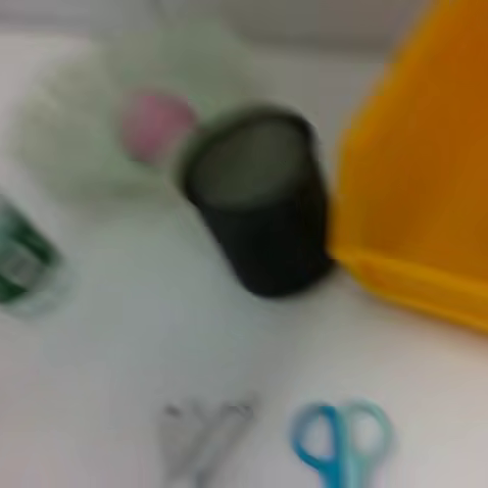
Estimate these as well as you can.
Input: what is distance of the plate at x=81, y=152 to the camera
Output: 54.3 cm
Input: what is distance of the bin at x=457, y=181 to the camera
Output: 41.5 cm
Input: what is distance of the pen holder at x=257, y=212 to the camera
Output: 33.6 cm
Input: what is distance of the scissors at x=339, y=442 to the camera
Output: 33.4 cm
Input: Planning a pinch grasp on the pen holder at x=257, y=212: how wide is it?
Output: 7.3 cm
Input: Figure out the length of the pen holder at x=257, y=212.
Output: 11.7 cm
